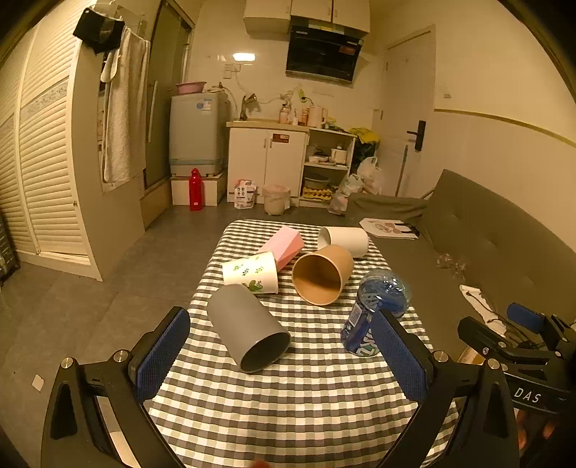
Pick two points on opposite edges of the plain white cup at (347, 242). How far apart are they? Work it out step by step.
Actual span ≈ 11.8 cm
Endpoints: (317, 241), (368, 243)
Span in pixels = sqrt((368 - 317)^2 + (243 - 241)^2) = 51 px
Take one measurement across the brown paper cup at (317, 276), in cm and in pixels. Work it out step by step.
Actual span ≈ 10.8 cm
Endpoints: (305, 299), (336, 245)
Span in pixels = sqrt((336 - 305)^2 + (299 - 245)^2) = 62 px
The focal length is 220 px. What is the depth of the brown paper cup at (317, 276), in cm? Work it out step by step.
Depth = focal length * actual span / span in pixels = 220 * 10.8 / 62 = 38.3 cm
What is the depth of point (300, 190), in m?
2.148
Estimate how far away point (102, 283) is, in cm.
94.8
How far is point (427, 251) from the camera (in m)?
0.993
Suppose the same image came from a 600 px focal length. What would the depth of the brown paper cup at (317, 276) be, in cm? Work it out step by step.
Depth = focal length * actual span / span in pixels = 600 * 10.8 / 62 = 104.5 cm
